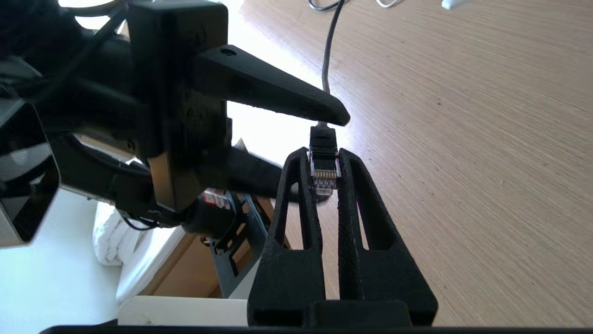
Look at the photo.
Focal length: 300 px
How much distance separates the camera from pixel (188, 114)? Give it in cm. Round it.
15 cm
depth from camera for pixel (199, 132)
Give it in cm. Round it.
17 cm
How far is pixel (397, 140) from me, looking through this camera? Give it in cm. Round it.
36 cm
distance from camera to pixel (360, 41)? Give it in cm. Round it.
48 cm
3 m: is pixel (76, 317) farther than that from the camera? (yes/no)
no
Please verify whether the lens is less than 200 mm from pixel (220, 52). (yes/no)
yes
